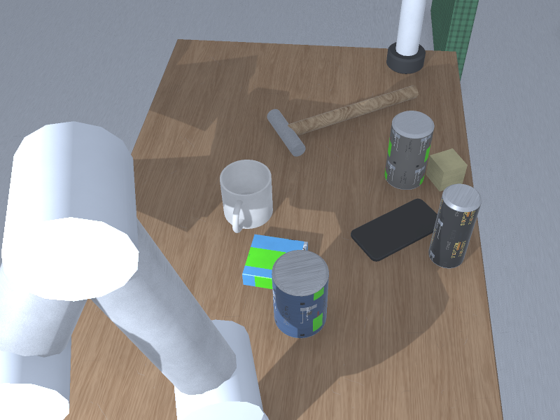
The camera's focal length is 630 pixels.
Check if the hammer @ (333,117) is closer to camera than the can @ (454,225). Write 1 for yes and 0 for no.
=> 0
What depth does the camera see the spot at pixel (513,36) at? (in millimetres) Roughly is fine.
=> 2706 millimetres
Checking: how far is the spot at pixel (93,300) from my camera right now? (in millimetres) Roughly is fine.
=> 466 millimetres
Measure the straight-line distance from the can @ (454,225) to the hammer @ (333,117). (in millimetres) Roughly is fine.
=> 373 millimetres
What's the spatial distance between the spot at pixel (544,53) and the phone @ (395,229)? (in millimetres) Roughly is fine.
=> 1992 millimetres
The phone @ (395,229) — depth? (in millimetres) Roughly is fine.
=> 984 millimetres
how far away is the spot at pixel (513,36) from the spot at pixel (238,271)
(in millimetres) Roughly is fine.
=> 2226 millimetres
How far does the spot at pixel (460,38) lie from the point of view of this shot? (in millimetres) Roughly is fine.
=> 2280 millimetres
